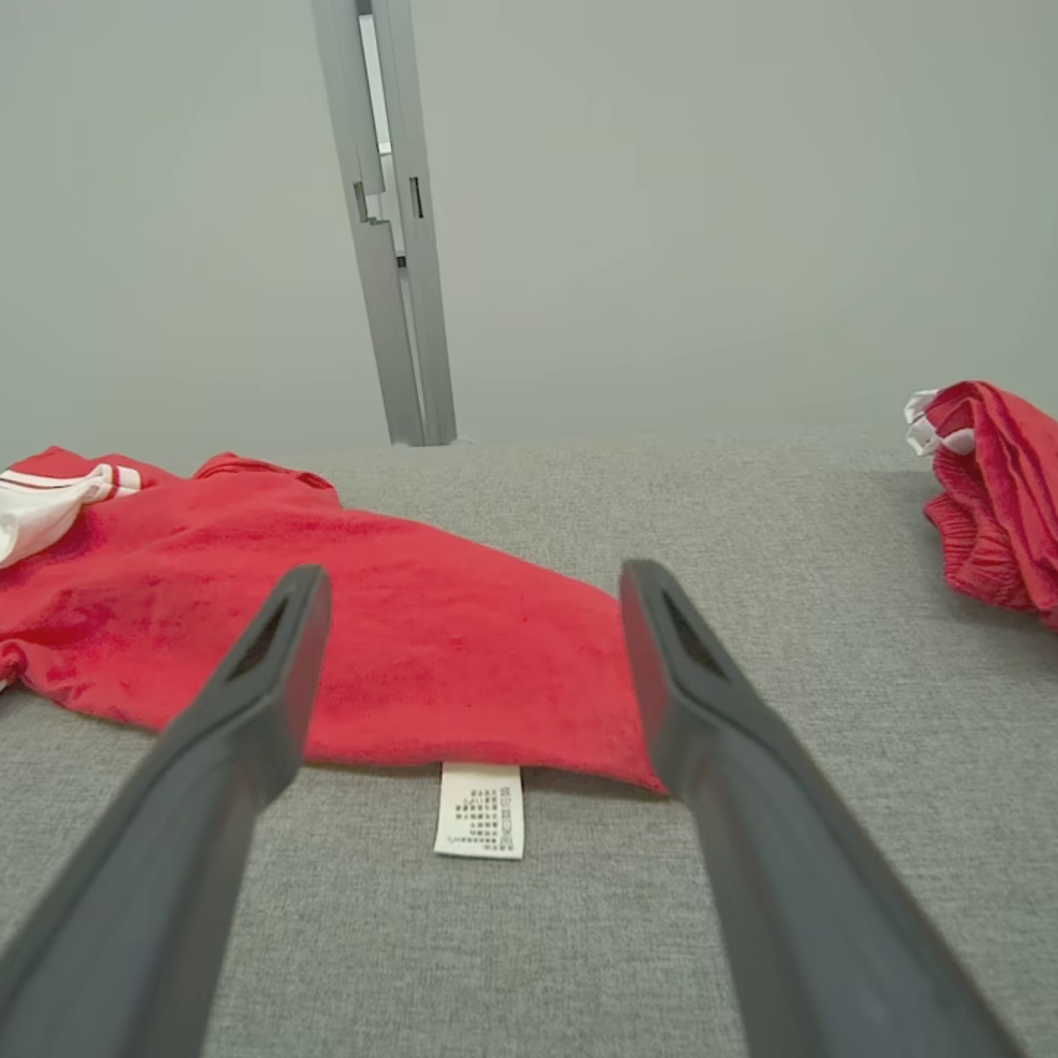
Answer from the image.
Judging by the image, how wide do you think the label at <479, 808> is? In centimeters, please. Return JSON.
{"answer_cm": 2.6}
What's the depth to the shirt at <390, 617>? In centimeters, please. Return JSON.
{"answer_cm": 26.3}
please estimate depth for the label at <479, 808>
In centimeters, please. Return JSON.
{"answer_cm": 22.0}
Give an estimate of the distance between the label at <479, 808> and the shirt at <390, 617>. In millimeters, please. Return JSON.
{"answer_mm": 74}
